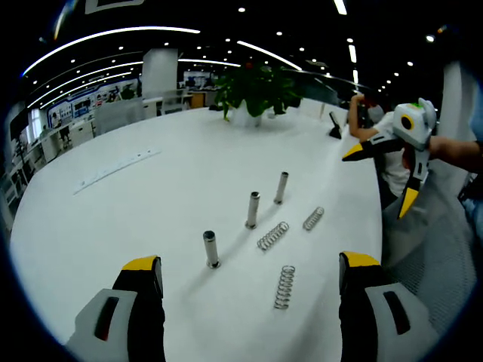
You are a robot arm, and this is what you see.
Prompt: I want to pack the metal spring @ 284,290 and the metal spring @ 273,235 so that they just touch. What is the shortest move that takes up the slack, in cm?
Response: ~3.3 centimeters

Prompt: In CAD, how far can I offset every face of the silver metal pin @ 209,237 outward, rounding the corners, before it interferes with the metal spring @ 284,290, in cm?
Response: ~7.1 centimeters

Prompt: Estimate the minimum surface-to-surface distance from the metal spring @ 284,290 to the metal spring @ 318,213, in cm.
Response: ~7.0 centimeters

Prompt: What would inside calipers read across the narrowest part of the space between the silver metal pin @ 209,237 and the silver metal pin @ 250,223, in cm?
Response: ~6.9 centimeters

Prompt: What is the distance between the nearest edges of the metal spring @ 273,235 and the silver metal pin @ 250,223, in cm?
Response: ~2.1 centimeters

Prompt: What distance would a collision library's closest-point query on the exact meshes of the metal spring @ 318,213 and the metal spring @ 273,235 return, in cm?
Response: ~2.4 centimeters

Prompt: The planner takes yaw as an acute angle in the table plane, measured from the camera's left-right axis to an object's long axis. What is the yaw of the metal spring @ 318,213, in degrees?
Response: ~42°

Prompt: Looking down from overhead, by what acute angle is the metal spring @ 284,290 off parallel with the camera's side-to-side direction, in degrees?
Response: ~72°

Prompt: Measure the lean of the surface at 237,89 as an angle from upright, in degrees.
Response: ~3°

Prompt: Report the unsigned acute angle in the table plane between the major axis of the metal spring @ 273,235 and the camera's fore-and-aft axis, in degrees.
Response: ~45°

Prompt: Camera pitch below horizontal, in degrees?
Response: ~34°

